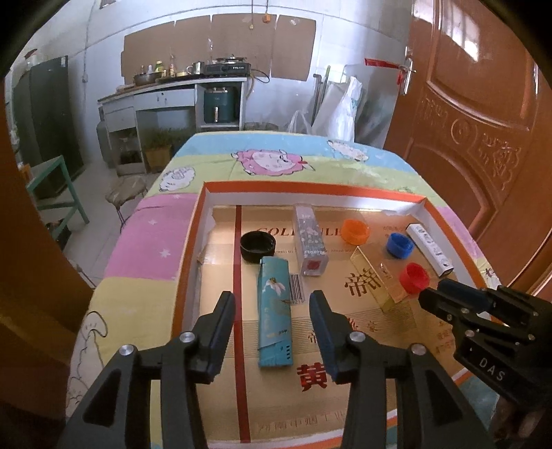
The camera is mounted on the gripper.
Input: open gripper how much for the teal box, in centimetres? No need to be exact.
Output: about 2 centimeters
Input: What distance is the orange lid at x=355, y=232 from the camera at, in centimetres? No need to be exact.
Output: about 20 centimeters
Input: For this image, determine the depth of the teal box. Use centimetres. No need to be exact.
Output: about 15 centimeters
